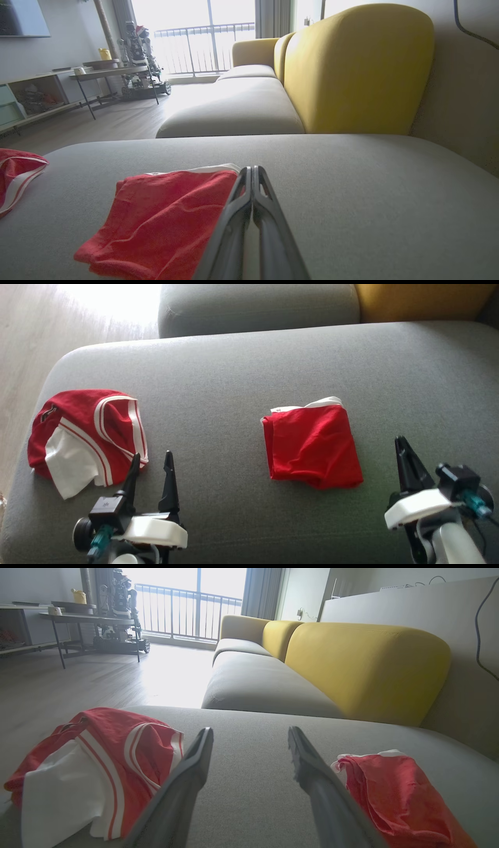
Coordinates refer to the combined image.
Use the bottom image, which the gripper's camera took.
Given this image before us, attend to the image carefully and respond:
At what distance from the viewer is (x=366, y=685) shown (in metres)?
0.713

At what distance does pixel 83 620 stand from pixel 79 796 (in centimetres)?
220.4

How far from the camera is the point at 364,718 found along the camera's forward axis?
737 millimetres

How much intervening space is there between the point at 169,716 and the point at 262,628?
8.174 feet

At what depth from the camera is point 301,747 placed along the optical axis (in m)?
0.086

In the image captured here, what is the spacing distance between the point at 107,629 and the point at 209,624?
1715 mm

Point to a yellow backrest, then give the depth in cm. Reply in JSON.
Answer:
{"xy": [366, 665], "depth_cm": 71.9}

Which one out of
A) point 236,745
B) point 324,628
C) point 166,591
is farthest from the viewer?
point 166,591

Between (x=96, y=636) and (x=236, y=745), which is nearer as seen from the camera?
(x=236, y=745)

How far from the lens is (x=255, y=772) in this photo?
309mm

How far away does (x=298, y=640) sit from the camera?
143.3cm

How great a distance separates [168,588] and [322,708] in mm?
3641

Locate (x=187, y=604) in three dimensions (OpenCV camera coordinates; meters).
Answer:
(-1.103, -1.782, 3.434)

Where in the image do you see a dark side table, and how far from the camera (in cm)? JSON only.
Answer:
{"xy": [77, 617], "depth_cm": 170.8}

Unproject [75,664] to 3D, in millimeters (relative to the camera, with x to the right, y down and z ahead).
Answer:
(-1731, -377, 1846)

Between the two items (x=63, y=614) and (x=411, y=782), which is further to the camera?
(x=63, y=614)

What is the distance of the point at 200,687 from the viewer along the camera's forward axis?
69.21 inches

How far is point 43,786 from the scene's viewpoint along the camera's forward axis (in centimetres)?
19.3

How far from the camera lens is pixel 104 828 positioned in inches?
7.90
